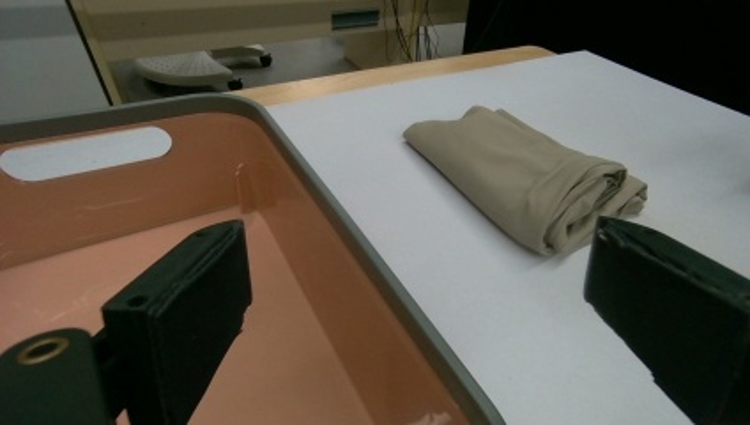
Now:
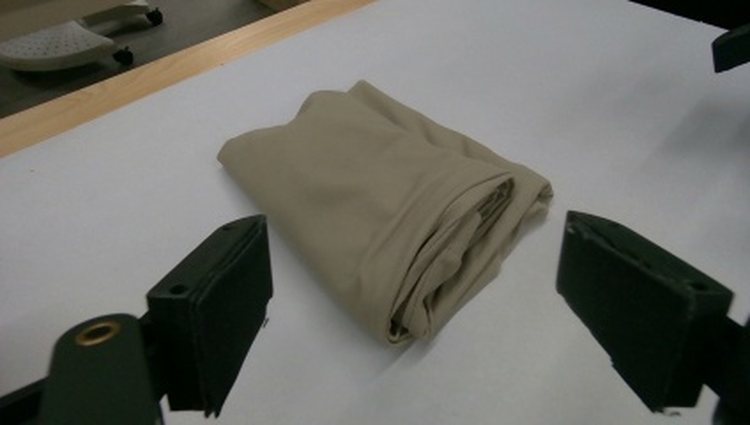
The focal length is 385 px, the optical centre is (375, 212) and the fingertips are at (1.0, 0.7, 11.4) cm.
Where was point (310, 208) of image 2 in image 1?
[485, 163]
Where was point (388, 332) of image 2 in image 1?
[543, 239]
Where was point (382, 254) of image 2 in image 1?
[544, 190]
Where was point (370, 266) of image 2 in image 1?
[535, 196]
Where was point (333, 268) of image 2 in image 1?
[505, 196]
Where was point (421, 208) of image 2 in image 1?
[569, 170]
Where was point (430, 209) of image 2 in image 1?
[576, 171]
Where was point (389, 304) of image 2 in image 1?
[549, 216]
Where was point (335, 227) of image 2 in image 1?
[505, 175]
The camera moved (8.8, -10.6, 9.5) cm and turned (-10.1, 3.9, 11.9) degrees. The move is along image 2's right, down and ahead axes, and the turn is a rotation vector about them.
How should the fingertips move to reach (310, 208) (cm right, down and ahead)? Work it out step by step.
Same point in image 1: (485, 163)
Lens distortion: small
Corrected for the turn = (485, 163) rotated by (10.1, -3.9, -11.9) degrees = (442, 74)
Disparity in y = 74 - 208 = -134 px
Pixels from centre = 74 - 212 = -138 px
Depth = (focal length × move down - pixels from centre × move ahead) / disparity = (385 × (-10.6) - (-138) × 9.5) / (-134) = (-4081 - (-1311)) / (-134) = -2770 / (-134) = 20.7 cm
Right of the camera = (x - centre x) × depth / focal length = (310 - 375) × 20.7 / 385 = -3.5 cm
Down from the camera = (y - centre y) × depth / focal length = (208 - 212) × 20.7 / 385 = -0.2 cm
From the fingertips = (right, down, depth) - fingertips = (-3.5, -0.2, 20.7) - (1.0, 0.7, 11.4) = (-4.5, -0.9, 9.3) cm
If I closed now, would that point be between the fingertips? no
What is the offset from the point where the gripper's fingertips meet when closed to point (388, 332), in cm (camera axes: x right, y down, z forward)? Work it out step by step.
Same point in image 1: (543, 239)
Lens distortion: small
Corrected for the turn = (543, 239) rotated by (10.1, -3.9, -11.9) degrees = (509, 139)
Disparity in y = 139 - 332 = -193 px
Pixels from centre = 139 - 212 = -73 px
Depth = (focal length × move down - pixels from centre × move ahead) / disparity = (385 × (-10.6) - (-73) × 9.5) / (-193) = (-4081 - (-693.5)) / (-193) = -3387.5 / (-193) = 17.6 cm
Right of the camera = (x - centre x) × depth / focal length = (388 - 375) × 17.6 / 385 = 0.6 cm
Down from the camera = (y - centre y) × depth / focal length = (332 - 212) × 17.6 / 385 = 5.5 cm
From the fingertips = (right, down, depth) - fingertips = (0.6, 5.5, 17.6) - (1.0, 0.7, 11.4) = (-0.4, 4.8, 6.2) cm
If I closed now, would that point be between the fingertips? no
